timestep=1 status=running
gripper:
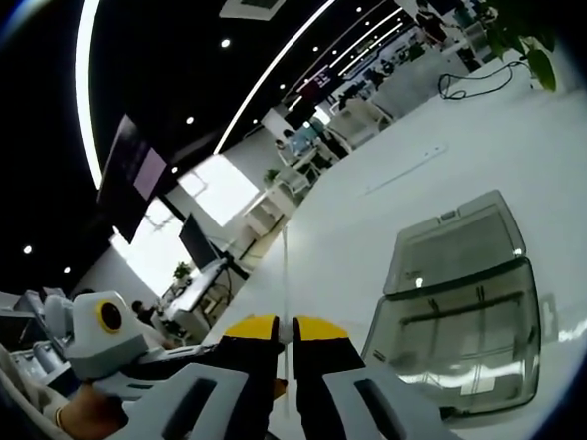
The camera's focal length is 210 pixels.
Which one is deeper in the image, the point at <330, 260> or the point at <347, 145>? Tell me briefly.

That would be the point at <347, 145>.

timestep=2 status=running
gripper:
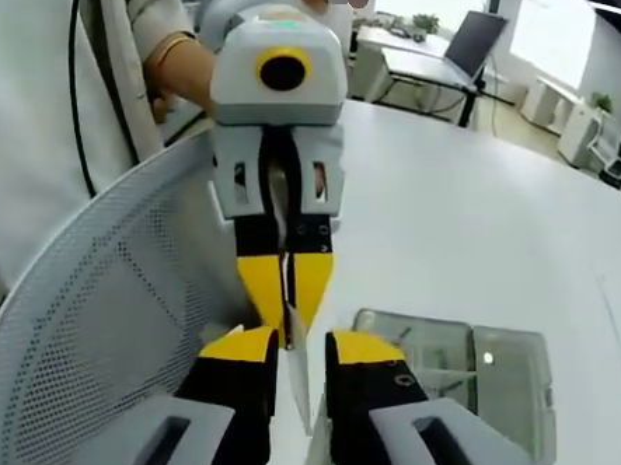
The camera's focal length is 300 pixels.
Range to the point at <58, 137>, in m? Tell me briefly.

Looks like 0.14 m.

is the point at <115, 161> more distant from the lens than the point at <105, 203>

Yes.

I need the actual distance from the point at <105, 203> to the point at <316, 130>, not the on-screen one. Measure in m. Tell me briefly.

Looks like 0.15 m.

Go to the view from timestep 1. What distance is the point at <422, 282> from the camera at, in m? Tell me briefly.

The camera is 0.19 m from the point at <422, 282>.

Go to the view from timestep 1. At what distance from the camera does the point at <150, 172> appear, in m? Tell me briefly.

Somewhere near 0.69 m.

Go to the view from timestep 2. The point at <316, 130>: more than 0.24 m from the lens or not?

No.

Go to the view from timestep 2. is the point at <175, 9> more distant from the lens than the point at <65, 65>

Yes.

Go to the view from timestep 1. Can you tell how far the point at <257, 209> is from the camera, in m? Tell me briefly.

Maybe 4.82 m.

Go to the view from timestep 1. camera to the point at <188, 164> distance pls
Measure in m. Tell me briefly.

About 4.98 m.

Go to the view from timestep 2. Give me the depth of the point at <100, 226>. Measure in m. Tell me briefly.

0.17 m.

